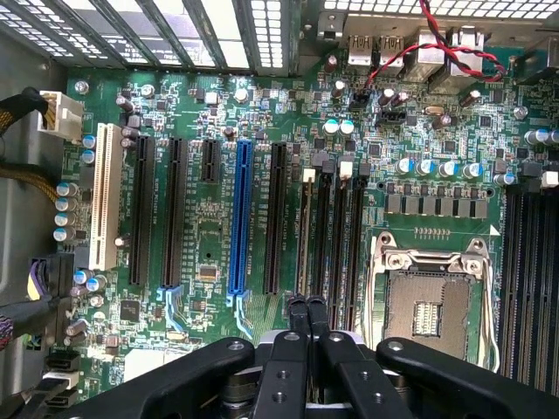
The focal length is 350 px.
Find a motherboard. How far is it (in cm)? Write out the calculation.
Location: (231, 195)
Endpoints: (55, 235), (505, 205)
Size in the image = sqrt((505 - 55)**2 + (235 - 205)**2) = 451 px
Physical size ~ 27.1 cm
Depth = focal length * physical size / size in the image = 350 * 27.1 / 451 = 21.0 cm
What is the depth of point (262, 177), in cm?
21.0
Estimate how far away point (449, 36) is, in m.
0.180
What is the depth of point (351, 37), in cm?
19.2
